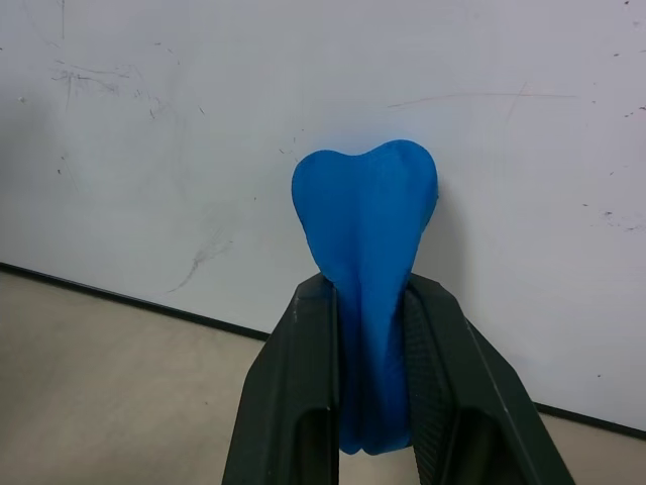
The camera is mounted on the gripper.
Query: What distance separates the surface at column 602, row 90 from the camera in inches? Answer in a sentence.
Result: Seen from the camera, the surface at column 602, row 90 lies at a depth of 3.7 inches.
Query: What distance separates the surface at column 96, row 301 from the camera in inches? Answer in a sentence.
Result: Seen from the camera, the surface at column 96, row 301 lies at a depth of 6.9 inches.
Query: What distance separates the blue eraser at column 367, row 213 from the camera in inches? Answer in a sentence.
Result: Seen from the camera, the blue eraser at column 367, row 213 lies at a depth of 3.5 inches.
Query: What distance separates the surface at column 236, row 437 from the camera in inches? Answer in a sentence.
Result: Seen from the camera, the surface at column 236, row 437 lies at a depth of 2.4 inches.
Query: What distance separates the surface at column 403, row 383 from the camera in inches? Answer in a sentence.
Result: Seen from the camera, the surface at column 403, row 383 lies at a depth of 3.1 inches.
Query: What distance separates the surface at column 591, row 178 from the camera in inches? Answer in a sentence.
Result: Seen from the camera, the surface at column 591, row 178 lies at a depth of 4.0 inches.
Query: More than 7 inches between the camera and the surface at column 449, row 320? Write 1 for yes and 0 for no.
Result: 0
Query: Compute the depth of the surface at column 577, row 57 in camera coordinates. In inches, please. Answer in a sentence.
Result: The depth at the surface at column 577, row 57 is 3.6 inches.
